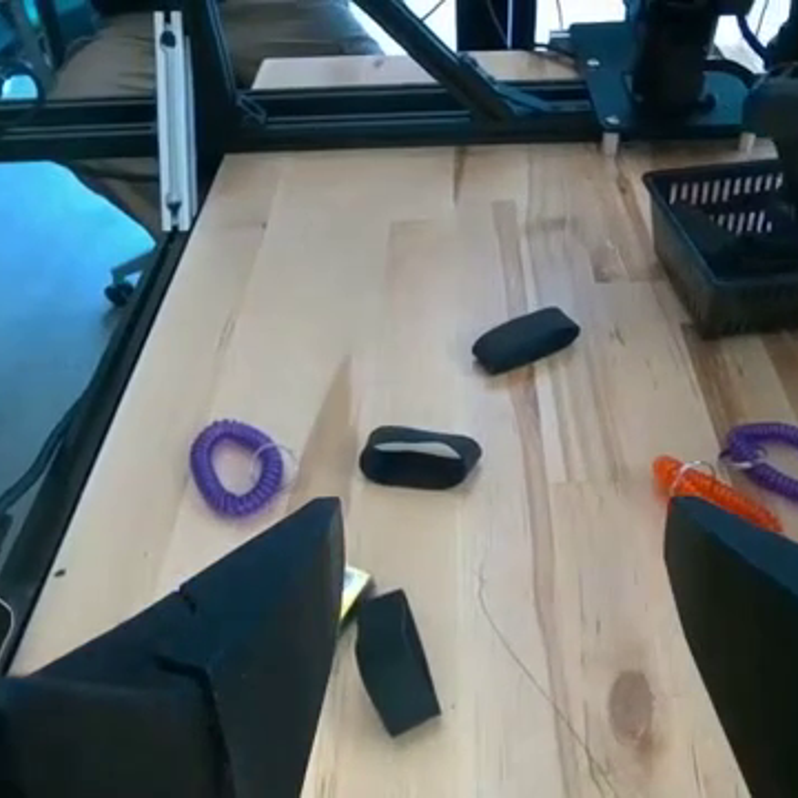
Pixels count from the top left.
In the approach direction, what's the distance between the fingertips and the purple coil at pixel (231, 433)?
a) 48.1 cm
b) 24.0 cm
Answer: b)
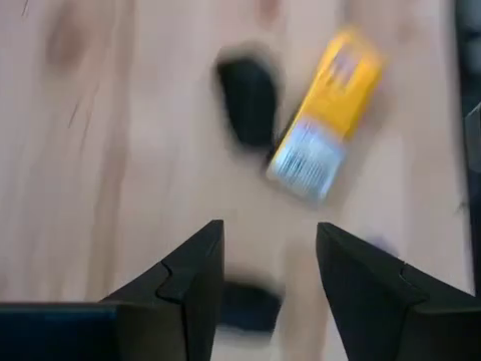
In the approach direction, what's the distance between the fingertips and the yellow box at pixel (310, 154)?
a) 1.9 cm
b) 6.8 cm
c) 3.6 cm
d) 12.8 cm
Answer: b)
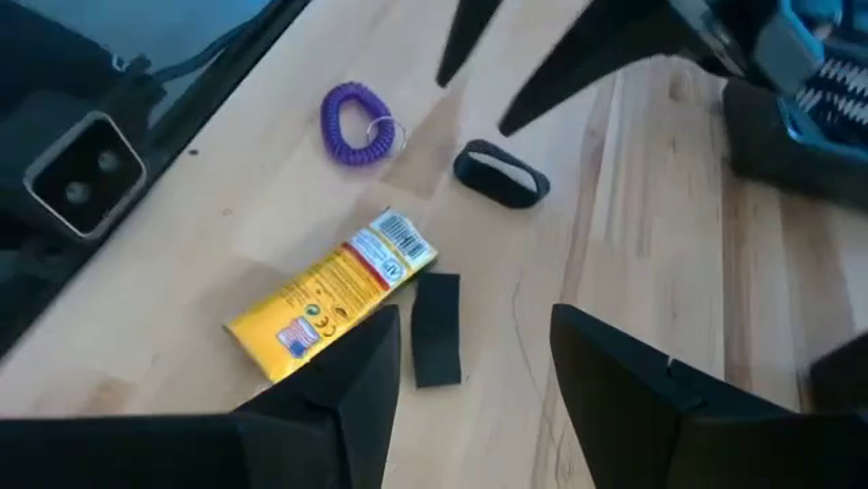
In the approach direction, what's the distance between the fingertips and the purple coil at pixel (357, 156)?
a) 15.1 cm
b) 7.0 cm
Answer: a)
